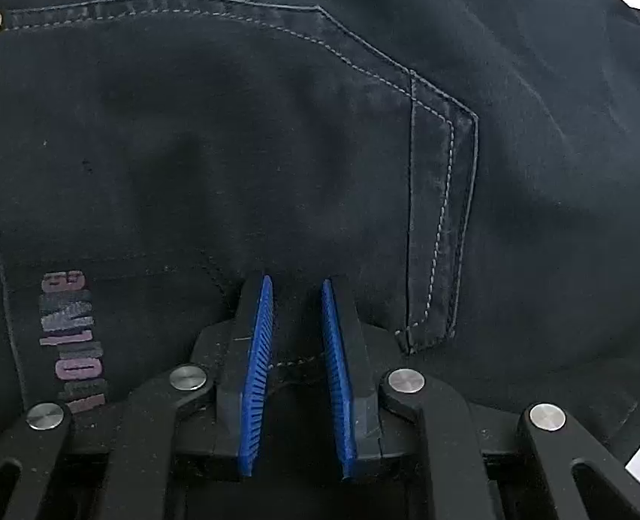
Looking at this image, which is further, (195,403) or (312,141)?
(312,141)

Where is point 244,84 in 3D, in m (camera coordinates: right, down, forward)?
(-0.024, -0.055, 0.138)

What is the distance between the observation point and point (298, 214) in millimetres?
140

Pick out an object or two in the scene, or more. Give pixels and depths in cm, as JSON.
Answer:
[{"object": "black pants", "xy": [233, 110], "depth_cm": 13.7}]

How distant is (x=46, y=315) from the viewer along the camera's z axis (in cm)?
10.8

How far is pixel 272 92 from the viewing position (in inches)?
5.55

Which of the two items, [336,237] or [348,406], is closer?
[348,406]

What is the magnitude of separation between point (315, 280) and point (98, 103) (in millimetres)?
85

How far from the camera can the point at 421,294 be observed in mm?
155

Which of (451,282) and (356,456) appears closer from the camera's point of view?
(356,456)

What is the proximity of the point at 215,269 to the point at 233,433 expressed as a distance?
0.063m

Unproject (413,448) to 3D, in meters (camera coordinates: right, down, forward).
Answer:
(0.016, 0.033, 0.075)

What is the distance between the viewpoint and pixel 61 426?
0.070m

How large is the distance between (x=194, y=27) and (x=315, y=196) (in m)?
0.068

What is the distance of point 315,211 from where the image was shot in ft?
0.468

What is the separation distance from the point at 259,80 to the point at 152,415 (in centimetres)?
10.7

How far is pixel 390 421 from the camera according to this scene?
0.081 metres

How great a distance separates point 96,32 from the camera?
0.123m
